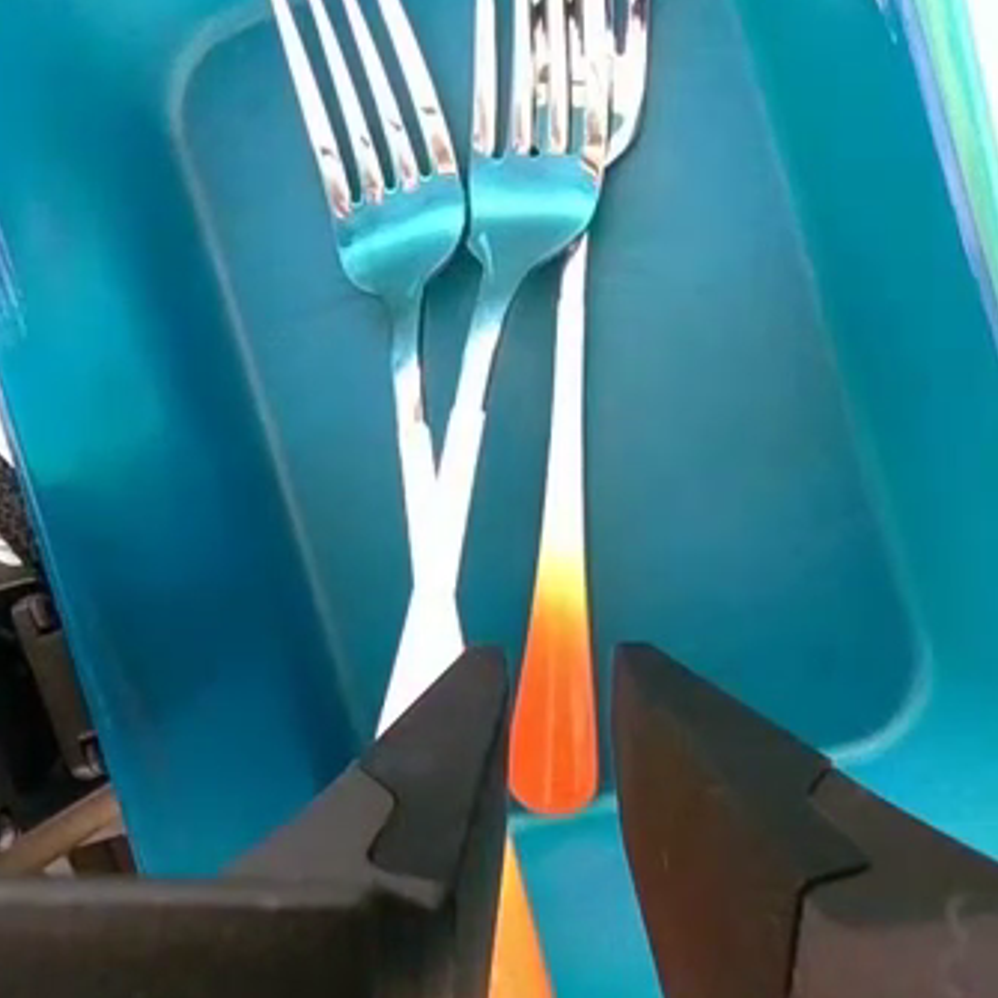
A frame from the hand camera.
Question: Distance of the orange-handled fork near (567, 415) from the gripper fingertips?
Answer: 81 millimeters

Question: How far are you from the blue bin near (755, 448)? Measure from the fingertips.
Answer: 85 millimeters

